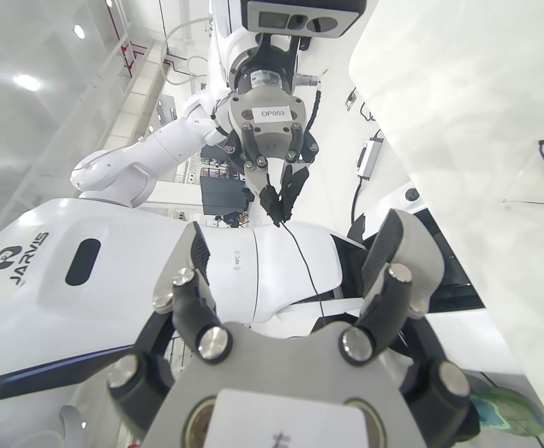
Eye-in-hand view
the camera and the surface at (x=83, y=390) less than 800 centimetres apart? yes
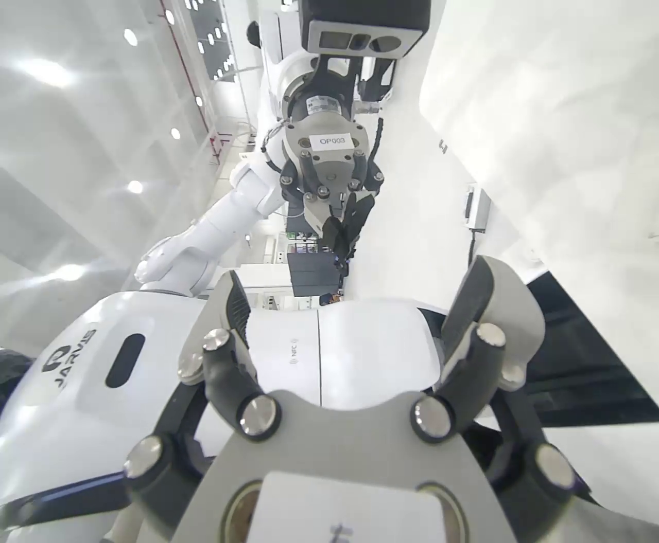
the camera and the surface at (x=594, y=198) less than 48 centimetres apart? yes
